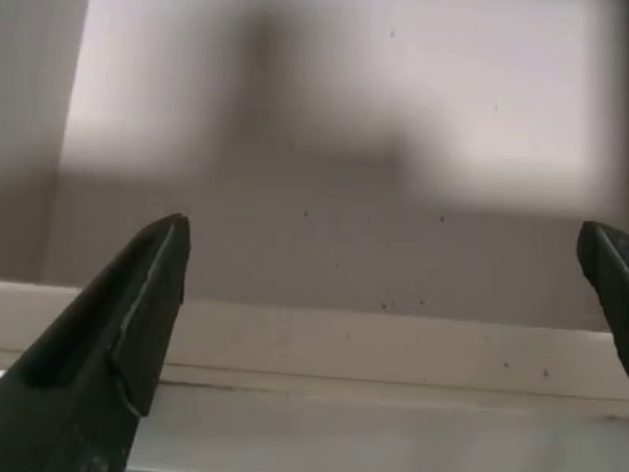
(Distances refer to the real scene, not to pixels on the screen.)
(1) how far between point (512,58) and point (505,39)
Solution: 11 millimeters
(2) Say whether point (512,58) is located less than 400 millimeters from the camera that shot this.
(1) No
(2) Yes
Solution: 2
(3) Estimate the camera's range to point (552,134).
(1) 483 millimeters
(2) 836 millimeters
(3) 279 millimeters
(4) 1445 millimeters
Solution: 3
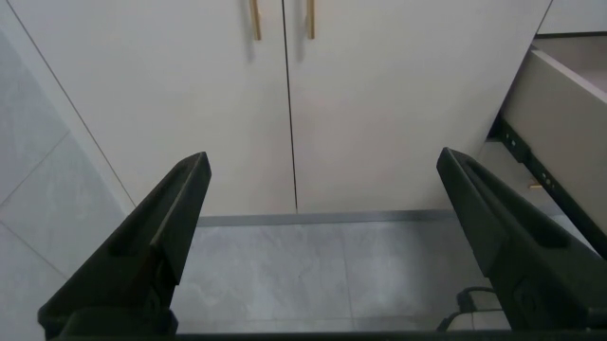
(4) how far between point (252,165) and point (436,302)
(1) 538 millimeters
(2) 1109 millimeters
Solution: 1
(5) Say whether point (436,302) is located less than 400 millimeters from the camera that shot this.
(1) No
(2) Yes
Solution: 1
(6) Estimate the camera's range to point (379,80).
(1) 273 millimeters
(2) 535 millimeters
Solution: 2
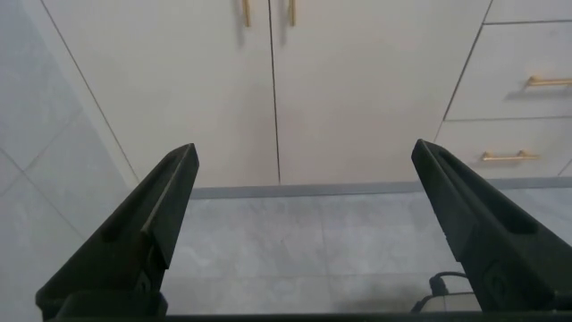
(7) how far between point (387,212) and point (43,104)
(1) 437 millimeters
(2) 881 millimeters
Solution: 2
(8) Say whether point (238,179) is located less than 1000 millimeters from the camera that shot this.
(1) Yes
(2) No
Solution: 1
(9) Estimate the camera's range to point (79,162).
(1) 1316 millimeters
(2) 629 millimeters
(3) 910 millimeters
(4) 1903 millimeters
Solution: 2
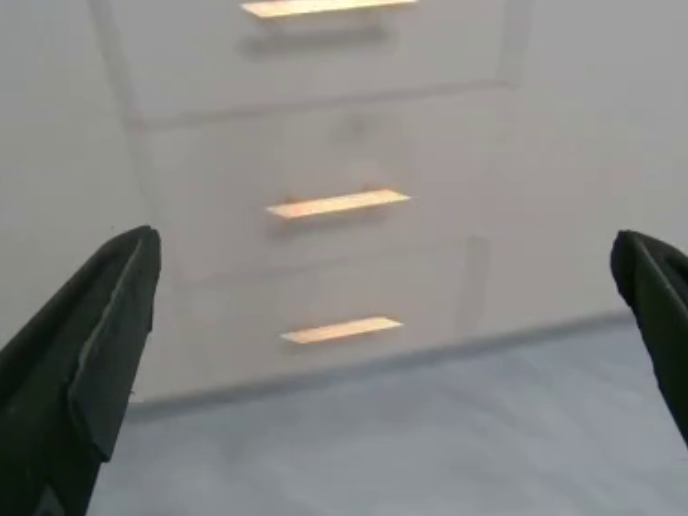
(10) how far between point (496,357) and point (87,168)
(1) 1174 millimeters
(2) 676 millimeters
Solution: 2
(11) Say whether point (496,357) is located less than 1900 millimeters from the camera that shot this.
(1) No
(2) Yes
Solution: 2
(12) Estimate the camera's range to point (523,291).
(1) 536 millimeters
(2) 942 millimeters
Solution: 2
